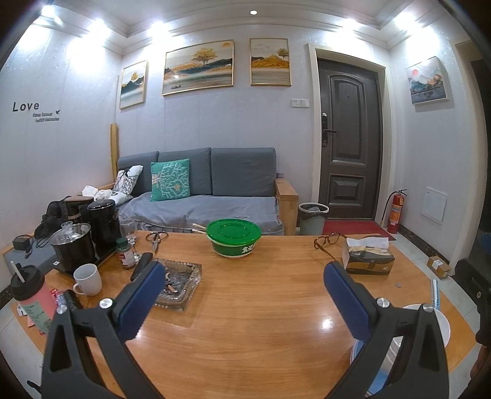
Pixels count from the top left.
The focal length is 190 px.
Is the green-lidded tub's width under 0.1 m? no
Any idea how far the tissue box at (369,255) is from the green-lidded tub at (232,237)? Use m. roughly 0.412 m
